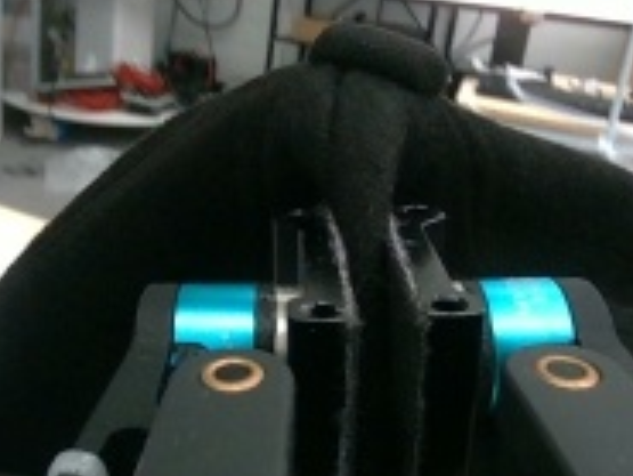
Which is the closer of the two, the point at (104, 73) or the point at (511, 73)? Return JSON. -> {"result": "point at (511, 73)"}
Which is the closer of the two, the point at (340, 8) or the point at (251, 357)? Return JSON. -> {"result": "point at (251, 357)"}
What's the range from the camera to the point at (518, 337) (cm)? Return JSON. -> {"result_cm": 8.3}
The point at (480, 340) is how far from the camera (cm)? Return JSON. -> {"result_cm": 8.1}
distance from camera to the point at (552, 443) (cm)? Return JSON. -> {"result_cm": 6.3}
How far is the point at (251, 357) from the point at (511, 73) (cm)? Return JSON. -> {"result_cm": 174.0}
